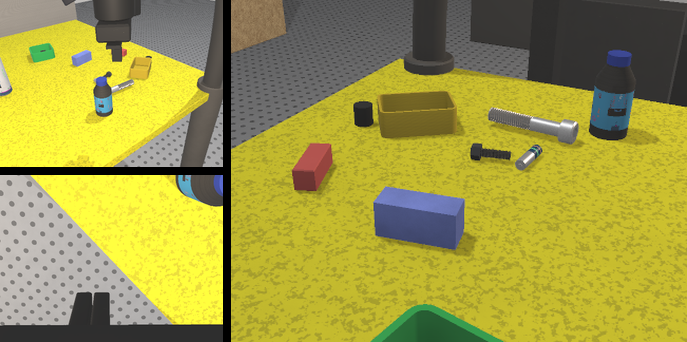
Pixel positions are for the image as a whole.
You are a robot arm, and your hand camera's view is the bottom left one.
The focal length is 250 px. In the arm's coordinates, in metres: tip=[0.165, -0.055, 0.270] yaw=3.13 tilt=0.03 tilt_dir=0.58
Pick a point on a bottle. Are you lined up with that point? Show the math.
Bottle: at (216, 176)
Going straight down, the gripper lands at: (106, 221)
Gap right in the picture ≈ 0.096 m
Gap up in the picture ≈ 0.057 m
Picture right, in the arm's axes = (cos(yaw), sin(yaw)) = (cos(3.13), sin(3.13)) = (-1.000, 0.012)
Picture up, in the arm's axes = (-sin(yaw), cos(yaw)) = (-0.012, -1.000)
Move = gap right * picture right + gap up * picture up = 0.096 * (-1.000, 0.012) + 0.057 * (-0.012, -1.000) = (-0.097, -0.056) m
Goal = tip + move = (0.165, -0.055) + (-0.097, -0.056) = (0.068, -0.111) m
Distance to move = sqrt((-0.097)^2 + (-0.056)^2) = 0.112 m
Lined up (within 0.02 m)? 0.112 >= 0.02, so no
